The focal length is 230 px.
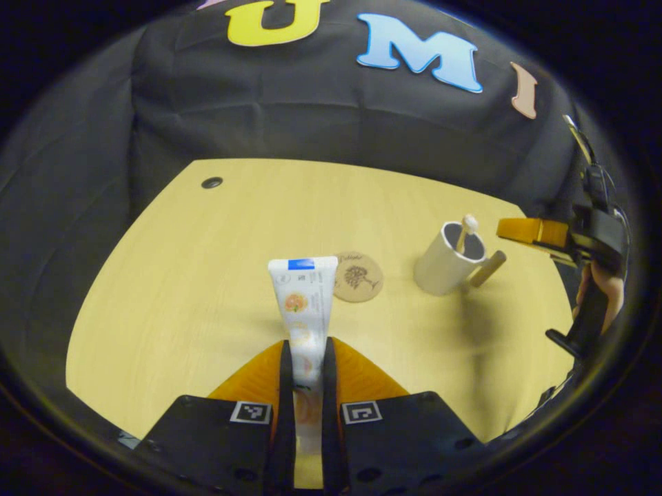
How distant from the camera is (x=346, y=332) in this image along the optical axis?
286mm

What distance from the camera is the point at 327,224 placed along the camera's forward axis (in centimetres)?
42.9

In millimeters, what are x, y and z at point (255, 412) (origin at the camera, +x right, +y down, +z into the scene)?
(-26, 70, 57)

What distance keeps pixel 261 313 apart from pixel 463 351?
328 mm

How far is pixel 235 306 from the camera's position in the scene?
290 millimetres

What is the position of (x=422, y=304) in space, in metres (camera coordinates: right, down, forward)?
(0.151, 0.102, 0.329)

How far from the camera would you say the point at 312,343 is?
0.117 m

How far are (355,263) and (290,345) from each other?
255mm

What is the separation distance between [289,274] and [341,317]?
217mm

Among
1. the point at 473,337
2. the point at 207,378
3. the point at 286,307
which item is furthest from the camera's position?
the point at 473,337

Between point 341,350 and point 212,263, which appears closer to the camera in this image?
point 341,350

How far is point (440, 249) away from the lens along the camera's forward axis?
295 mm

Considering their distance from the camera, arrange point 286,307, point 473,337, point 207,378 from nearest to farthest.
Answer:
point 286,307, point 207,378, point 473,337

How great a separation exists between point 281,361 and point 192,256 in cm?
32.0

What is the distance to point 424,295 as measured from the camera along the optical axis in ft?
1.128

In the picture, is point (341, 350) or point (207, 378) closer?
point (341, 350)

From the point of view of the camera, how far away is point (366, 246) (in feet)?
1.306

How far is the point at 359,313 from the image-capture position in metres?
0.308

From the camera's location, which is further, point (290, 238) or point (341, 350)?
point (290, 238)

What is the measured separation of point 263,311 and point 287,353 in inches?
7.56

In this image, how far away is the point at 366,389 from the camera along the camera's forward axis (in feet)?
0.271

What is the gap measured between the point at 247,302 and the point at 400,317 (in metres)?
0.228

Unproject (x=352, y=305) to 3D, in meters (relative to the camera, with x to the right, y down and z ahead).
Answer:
(0.032, 0.096, 0.315)
